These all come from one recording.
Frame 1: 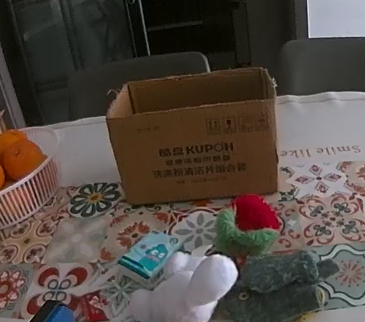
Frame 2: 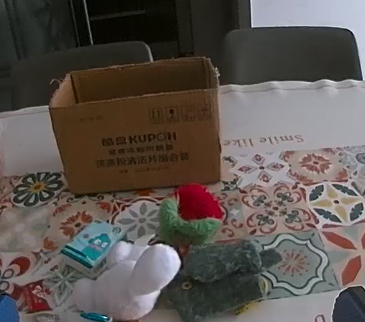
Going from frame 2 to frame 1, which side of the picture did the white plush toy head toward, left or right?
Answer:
Right
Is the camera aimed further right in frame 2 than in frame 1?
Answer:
Yes
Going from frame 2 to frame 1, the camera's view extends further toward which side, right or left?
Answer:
Left
